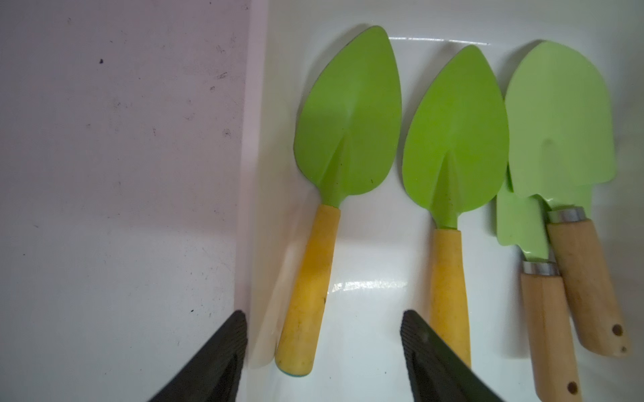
**Question:** If a divider is placed between the wooden handle @ column 555, row 374 and the shovel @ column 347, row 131, on which side of it in the image does the wooden handle @ column 555, row 374 end up, left or right? Answer in JSON.
**Answer:** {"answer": "right"}

**Question:** From the wrist camera's view, which side of the wooden handle @ column 555, row 374 faces away from the gripper: right or left? Answer in JSON.
**Answer:** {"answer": "right"}

**Question:** If the gripper ignored the item closer to the image's top edge, which of the wooden handle @ column 555, row 374 or the shovel would it pick? Answer in JSON.
**Answer:** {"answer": "the wooden handle"}

